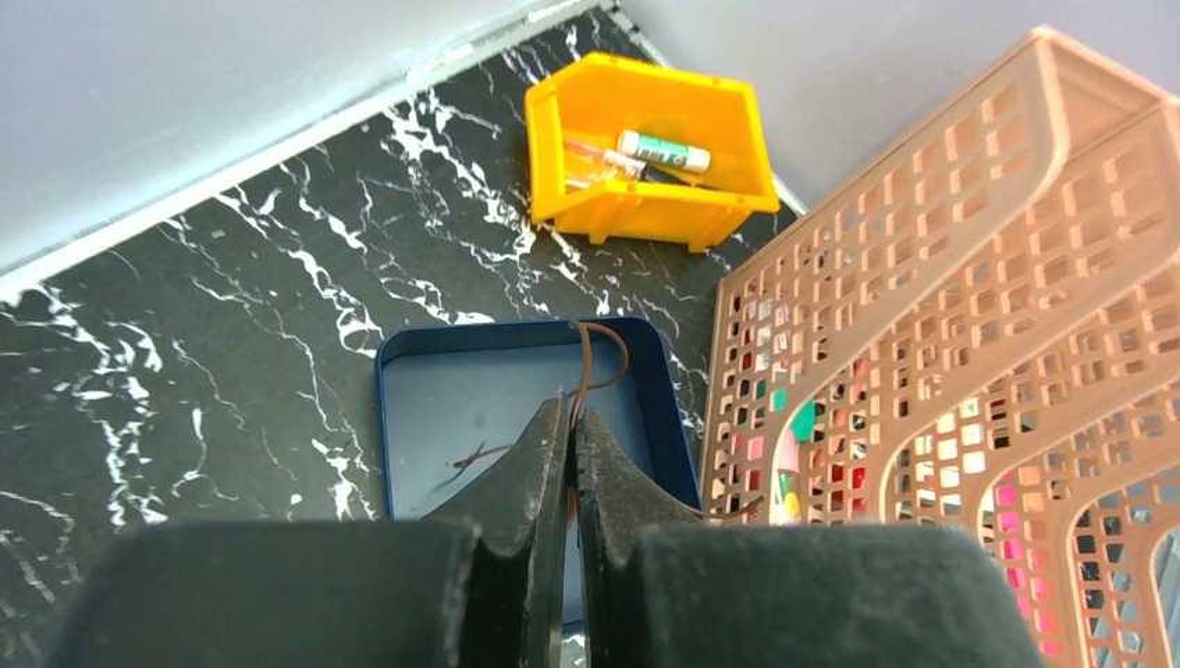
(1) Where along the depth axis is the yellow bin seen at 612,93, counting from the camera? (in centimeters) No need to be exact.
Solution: 48
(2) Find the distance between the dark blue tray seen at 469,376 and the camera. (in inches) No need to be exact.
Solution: 16
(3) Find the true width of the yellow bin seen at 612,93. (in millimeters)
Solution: 185
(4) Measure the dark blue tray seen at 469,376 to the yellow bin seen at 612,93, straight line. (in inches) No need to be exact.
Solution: 10
